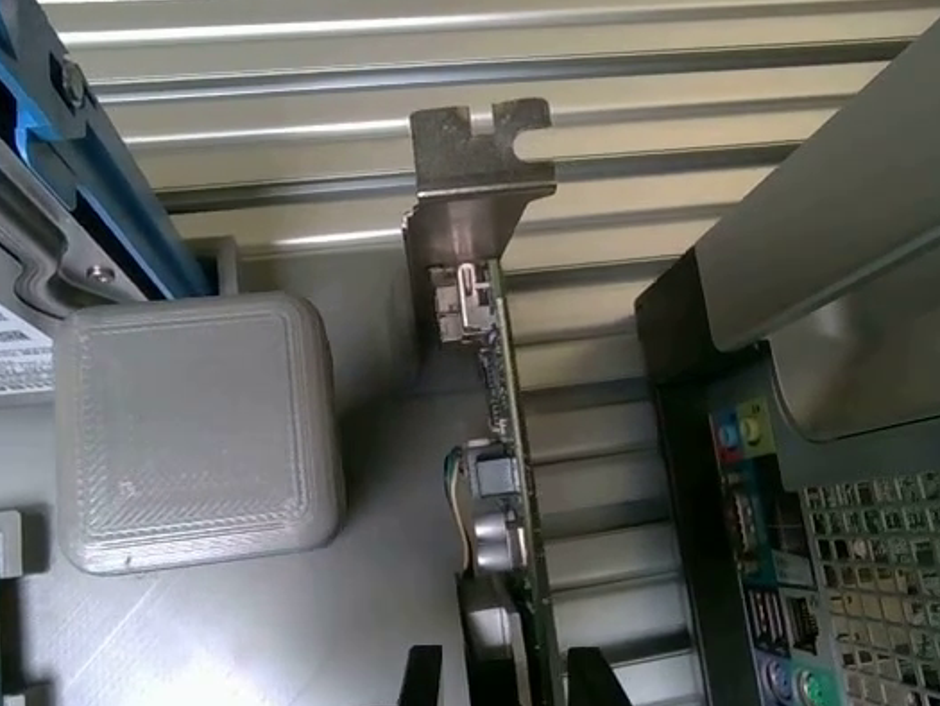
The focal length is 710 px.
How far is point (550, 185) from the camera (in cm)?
9.5
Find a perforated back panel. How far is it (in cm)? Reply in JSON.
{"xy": [905, 576], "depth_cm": 14.5}
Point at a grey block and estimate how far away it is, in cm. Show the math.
Location: (196, 427)
Opposite edges: (56, 446), (335, 418)
Span in pixels = sqrt((335 - 56)^2 + (446 - 418)^2) = 280 px
Actual span: about 2.8 cm
Distance from the camera = focal length * actual span / span in pixels = 710 * 2.8 / 280 = 7.1 cm
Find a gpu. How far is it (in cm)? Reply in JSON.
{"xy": [505, 400], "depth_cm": 13.3}
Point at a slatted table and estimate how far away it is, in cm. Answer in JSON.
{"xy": [421, 58], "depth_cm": 24.7}
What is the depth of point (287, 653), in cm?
20.0
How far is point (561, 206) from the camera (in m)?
0.241
